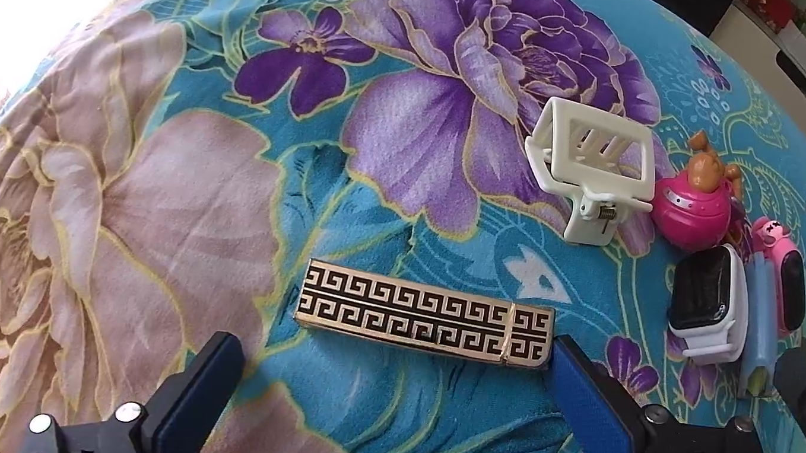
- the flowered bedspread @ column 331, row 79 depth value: 0.15 m
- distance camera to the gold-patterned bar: 0.11 m
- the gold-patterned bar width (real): 0.02 m
